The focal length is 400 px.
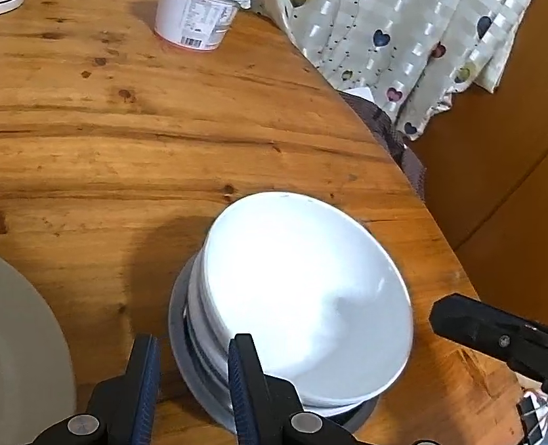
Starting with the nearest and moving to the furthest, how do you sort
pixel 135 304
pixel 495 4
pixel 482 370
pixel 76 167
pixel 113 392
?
1. pixel 113 392
2. pixel 135 304
3. pixel 76 167
4. pixel 482 370
5. pixel 495 4

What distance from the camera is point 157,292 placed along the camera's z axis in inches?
9.05

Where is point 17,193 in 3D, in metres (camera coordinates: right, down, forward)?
(-0.166, -0.021, 0.225)

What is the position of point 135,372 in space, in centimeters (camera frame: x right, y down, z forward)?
(-3.4, 3.9, 9.4)

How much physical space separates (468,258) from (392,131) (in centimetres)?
41.9

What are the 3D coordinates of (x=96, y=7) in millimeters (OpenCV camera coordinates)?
(-228, -304, 462)

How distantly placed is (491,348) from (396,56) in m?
0.959

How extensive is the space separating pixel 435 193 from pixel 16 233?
3.589ft

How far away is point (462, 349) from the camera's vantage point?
329 mm

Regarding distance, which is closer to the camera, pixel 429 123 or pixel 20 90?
pixel 20 90

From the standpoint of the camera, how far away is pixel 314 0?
727 millimetres

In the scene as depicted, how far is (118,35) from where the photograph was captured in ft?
1.389

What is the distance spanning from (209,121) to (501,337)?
1.015 ft

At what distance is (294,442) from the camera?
0.073m

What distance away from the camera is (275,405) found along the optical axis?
86mm

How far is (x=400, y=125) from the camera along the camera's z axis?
1.076 meters

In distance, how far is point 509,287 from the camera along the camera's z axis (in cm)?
92.8

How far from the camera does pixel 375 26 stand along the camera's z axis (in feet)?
2.974

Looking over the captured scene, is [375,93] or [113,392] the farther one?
[375,93]

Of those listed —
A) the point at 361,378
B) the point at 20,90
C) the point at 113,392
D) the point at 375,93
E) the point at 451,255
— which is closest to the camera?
the point at 113,392

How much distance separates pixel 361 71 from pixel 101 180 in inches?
35.77

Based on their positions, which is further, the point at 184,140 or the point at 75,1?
the point at 75,1

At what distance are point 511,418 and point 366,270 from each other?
260 millimetres
